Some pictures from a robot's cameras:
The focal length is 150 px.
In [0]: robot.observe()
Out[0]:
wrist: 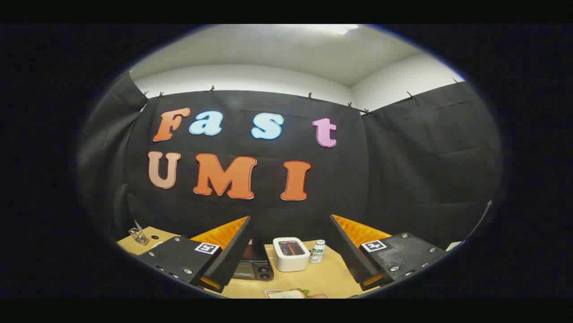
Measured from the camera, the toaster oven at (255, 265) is 38.9 centimetres away.
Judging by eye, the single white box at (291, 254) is 51.4 centimetres from the camera.
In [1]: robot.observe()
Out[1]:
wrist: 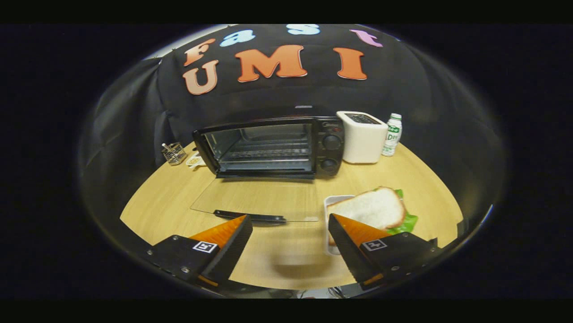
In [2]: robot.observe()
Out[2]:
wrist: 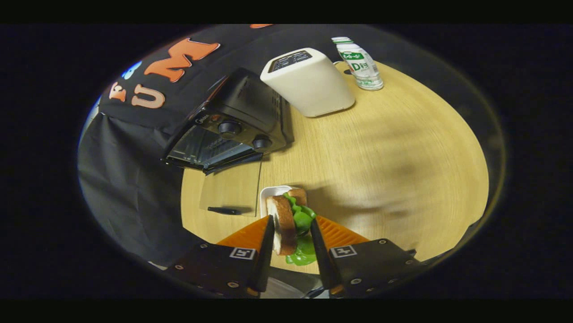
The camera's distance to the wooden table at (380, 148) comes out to 20.7 centimetres.
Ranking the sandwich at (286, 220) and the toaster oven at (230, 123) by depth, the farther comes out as the toaster oven.
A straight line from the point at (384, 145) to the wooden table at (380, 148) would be 1.0 centimetres long.
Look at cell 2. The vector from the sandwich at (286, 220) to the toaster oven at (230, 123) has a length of 16.7 centimetres.
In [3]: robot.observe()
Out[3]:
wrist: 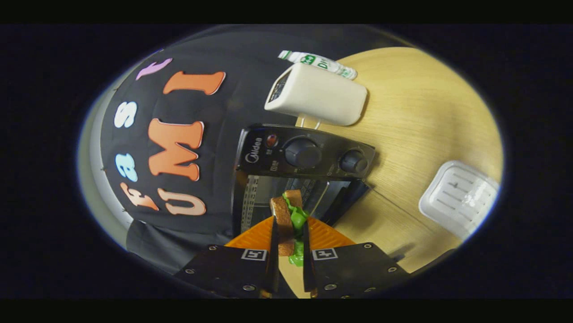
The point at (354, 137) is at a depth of 24.7 centimetres.
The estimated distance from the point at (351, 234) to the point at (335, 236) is 15.1 centimetres.
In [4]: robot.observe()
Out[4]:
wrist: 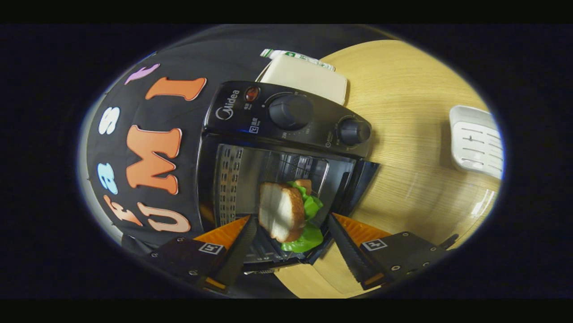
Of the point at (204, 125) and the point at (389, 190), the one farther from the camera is the point at (389, 190).
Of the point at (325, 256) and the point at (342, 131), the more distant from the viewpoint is the point at (325, 256).
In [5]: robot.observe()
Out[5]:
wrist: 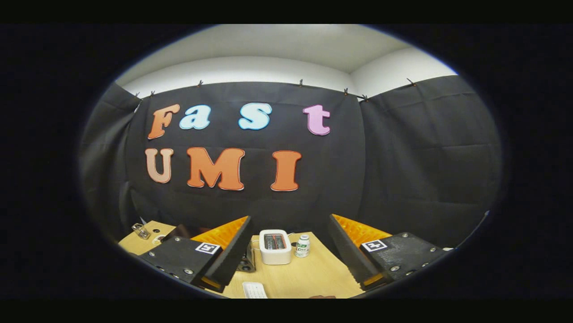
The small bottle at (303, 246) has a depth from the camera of 58.2 centimetres.
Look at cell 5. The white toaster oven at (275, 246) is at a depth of 54.4 centimetres.
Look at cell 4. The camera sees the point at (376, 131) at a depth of 17.0 centimetres.
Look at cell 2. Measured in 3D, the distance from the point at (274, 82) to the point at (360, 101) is 17.5 centimetres.
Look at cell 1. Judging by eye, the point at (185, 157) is 62.1 centimetres from the camera.
